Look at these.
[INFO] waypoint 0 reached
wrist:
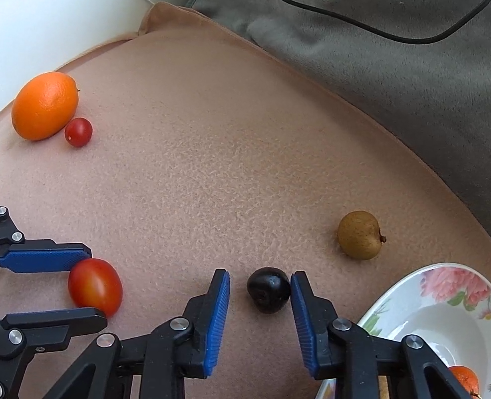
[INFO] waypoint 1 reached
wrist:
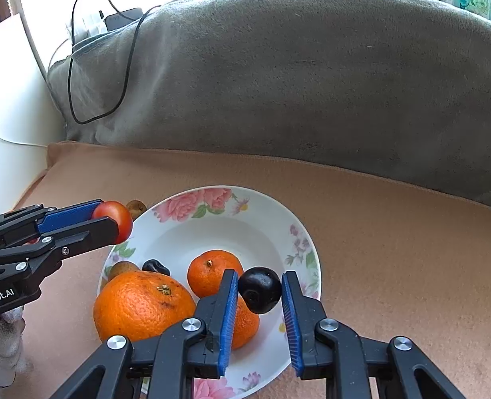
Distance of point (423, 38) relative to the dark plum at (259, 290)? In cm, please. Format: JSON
{"estimate_cm": 19.2}
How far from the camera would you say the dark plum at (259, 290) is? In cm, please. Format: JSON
{"estimate_cm": 11.0}
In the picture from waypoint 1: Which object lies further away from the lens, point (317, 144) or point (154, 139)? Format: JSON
{"estimate": "point (154, 139)"}
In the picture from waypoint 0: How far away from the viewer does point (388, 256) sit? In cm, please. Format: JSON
{"estimate_cm": 13.9}
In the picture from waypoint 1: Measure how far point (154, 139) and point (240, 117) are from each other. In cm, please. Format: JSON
{"estimate_cm": 12.7}
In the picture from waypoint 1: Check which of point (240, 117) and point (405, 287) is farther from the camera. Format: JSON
{"estimate": "point (240, 117)"}
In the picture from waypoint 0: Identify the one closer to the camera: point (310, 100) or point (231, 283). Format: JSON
{"estimate": "point (231, 283)"}
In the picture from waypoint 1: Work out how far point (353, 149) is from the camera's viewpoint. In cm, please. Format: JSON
{"estimate_cm": 20.9}
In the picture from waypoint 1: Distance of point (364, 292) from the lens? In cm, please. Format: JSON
{"estimate_cm": 15.8}
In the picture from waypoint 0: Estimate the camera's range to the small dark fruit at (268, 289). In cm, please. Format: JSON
{"estimate_cm": 11.2}
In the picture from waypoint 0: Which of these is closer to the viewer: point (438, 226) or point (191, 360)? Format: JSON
{"estimate": "point (191, 360)"}
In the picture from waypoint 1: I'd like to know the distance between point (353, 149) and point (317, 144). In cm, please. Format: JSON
{"estimate_cm": 3.5}
